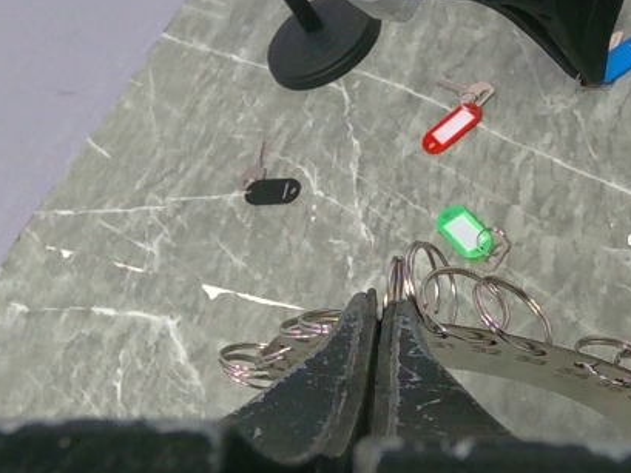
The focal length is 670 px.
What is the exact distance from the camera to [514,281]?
0.378 metres

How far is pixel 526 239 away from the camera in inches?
15.31

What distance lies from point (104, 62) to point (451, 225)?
482 mm

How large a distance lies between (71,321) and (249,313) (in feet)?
0.600

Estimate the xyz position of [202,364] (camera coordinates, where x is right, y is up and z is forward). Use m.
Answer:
(-0.075, -0.088, 0.475)

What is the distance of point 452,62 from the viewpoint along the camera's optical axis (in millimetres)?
508

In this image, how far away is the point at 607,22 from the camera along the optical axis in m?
0.390

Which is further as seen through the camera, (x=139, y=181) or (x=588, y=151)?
(x=139, y=181)

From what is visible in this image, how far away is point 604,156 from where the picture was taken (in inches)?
15.35

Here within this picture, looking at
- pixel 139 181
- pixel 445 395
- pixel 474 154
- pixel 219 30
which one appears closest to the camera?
pixel 445 395

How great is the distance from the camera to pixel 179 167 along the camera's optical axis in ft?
2.035

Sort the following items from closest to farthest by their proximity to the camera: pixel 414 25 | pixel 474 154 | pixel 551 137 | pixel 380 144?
pixel 551 137 < pixel 474 154 < pixel 380 144 < pixel 414 25

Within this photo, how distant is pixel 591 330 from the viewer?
13.30 inches

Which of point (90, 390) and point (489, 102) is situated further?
point (90, 390)

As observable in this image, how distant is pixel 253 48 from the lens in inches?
26.29

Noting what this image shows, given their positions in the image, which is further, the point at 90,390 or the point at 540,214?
the point at 90,390

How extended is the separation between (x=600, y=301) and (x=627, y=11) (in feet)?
0.749

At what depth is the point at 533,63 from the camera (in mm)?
462

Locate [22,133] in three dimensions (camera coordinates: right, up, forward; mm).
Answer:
(-281, 101, 694)

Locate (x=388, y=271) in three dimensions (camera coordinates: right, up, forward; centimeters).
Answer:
(4.8, -2.3, 43.1)

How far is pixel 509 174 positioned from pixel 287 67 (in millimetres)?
255

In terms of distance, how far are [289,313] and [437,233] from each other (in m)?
0.114

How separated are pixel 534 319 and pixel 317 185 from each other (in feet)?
0.697
